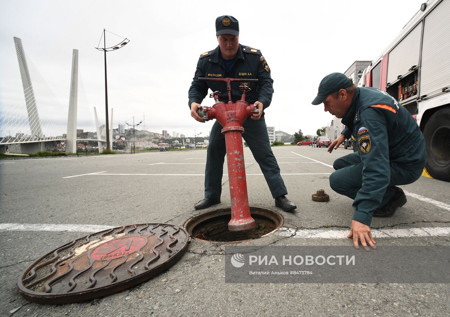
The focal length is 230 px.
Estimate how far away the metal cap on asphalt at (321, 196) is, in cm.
277.3
